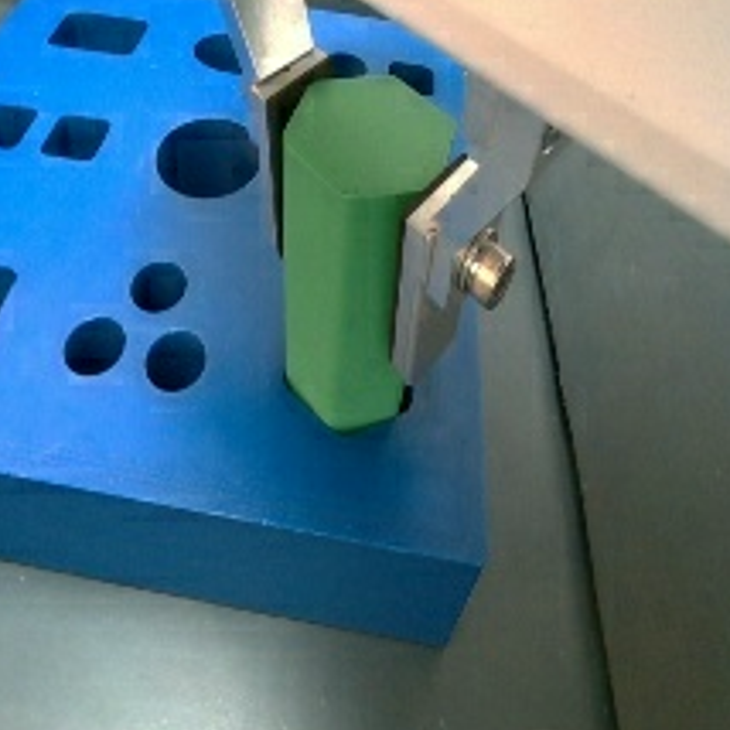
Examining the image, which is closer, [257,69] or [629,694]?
[257,69]

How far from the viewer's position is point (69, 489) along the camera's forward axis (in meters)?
0.141

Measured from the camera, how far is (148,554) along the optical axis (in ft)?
0.523

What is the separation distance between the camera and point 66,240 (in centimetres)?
18.5

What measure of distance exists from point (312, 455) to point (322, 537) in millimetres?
19

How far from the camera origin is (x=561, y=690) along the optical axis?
0.178m

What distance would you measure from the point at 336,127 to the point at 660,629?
0.154m

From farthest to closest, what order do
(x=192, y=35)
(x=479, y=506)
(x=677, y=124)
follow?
(x=192, y=35) → (x=479, y=506) → (x=677, y=124)

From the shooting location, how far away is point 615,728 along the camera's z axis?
0.175 m

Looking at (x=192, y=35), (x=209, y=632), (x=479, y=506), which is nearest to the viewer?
(x=479, y=506)

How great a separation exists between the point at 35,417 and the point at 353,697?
0.117m

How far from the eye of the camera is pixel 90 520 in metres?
0.150

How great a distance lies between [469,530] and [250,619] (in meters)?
0.080

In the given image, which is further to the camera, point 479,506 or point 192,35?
point 192,35

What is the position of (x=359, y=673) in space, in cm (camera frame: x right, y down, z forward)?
(-0.2, 7.6, 17.3)

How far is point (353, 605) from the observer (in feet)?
0.547

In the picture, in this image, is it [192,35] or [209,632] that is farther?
[192,35]

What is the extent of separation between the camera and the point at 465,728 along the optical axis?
16.9cm

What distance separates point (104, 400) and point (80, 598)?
0.058 m

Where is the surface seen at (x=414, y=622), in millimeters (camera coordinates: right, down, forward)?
(16, 62, 170)

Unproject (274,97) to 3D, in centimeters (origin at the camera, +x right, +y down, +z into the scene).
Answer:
(-2.2, -5.0, 13.2)

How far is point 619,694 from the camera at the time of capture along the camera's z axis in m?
0.177

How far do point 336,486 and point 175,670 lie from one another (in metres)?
0.074
